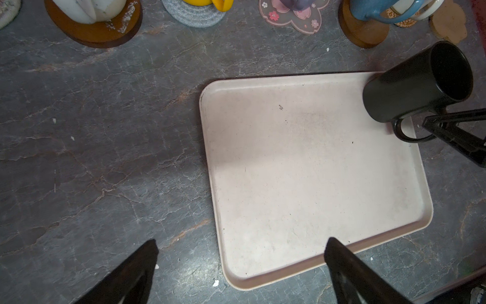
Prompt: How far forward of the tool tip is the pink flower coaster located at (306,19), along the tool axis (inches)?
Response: For the fingertips to be even with the pink flower coaster located at (306,19), the arm must advance 12.4 inches.

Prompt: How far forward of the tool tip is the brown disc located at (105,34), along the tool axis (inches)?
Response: For the fingertips to be even with the brown disc located at (105,34), the arm must advance 8.0 inches.

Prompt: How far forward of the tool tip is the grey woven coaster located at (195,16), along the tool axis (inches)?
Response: For the fingertips to be even with the grey woven coaster located at (195,16), the arm must advance 10.1 inches.

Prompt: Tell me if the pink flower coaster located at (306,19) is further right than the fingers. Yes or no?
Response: Yes.

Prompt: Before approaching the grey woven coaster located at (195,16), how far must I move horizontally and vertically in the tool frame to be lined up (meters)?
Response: To center the grey woven coaster located at (195,16) on the tool axis, the gripper moves 0.070 meters left and 0.142 meters up.

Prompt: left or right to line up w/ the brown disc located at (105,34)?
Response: Horizontally, the brown disc located at (105,34) is offset from the gripper to the left.

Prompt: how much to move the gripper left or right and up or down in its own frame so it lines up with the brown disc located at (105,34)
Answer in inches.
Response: The alignment correction needed for the brown disc located at (105,34) in gripper coordinates is 7.0 inches left and 4.5 inches up.

